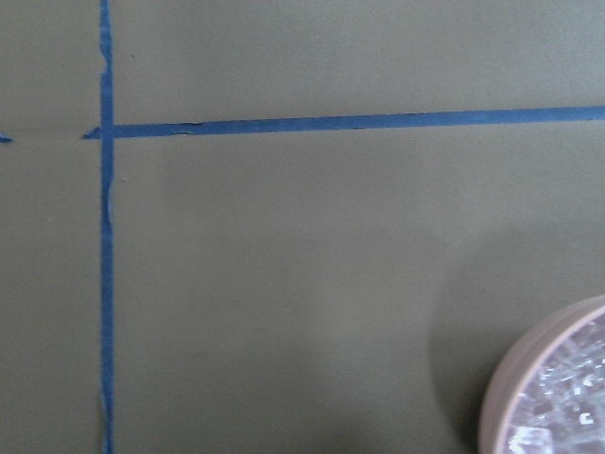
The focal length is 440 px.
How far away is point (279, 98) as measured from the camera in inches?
13.02

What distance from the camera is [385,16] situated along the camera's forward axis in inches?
12.98

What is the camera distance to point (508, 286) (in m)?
0.326

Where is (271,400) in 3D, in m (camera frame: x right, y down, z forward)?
(-0.024, 0.132, 0.329)

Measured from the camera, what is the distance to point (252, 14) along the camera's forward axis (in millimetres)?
332

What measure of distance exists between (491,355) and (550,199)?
0.409 ft

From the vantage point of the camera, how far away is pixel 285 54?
33.1cm

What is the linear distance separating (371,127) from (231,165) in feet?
0.359

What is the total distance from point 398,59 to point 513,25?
90 millimetres

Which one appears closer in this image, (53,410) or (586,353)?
(586,353)

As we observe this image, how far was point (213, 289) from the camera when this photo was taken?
33.0 cm

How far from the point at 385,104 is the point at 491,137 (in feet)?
0.272

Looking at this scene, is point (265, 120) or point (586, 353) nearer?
point (586, 353)

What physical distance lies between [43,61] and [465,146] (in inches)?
12.93

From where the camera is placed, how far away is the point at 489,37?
1.075 feet

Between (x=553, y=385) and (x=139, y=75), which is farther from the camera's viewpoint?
(x=139, y=75)

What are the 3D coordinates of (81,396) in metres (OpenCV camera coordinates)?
(-0.169, 0.130, 0.332)

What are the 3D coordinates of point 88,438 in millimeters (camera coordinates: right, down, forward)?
(-164, 162, 331)

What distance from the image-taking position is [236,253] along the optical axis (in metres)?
0.330

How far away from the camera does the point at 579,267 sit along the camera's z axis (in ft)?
1.066

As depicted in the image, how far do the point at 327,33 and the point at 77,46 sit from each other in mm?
192
